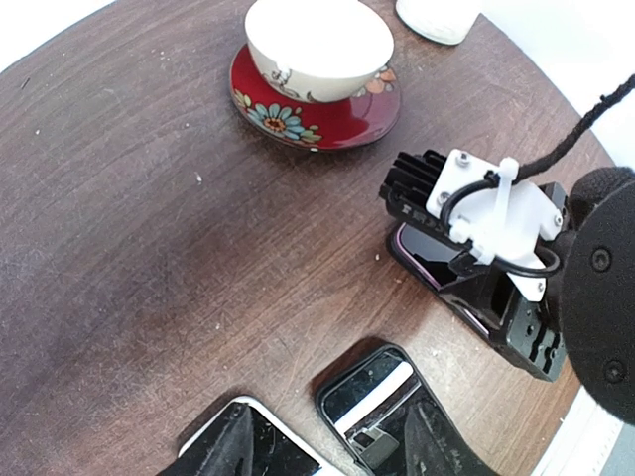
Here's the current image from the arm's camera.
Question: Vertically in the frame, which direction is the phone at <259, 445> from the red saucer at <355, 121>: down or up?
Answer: Down.

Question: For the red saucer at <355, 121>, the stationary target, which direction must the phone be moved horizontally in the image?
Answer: Right.

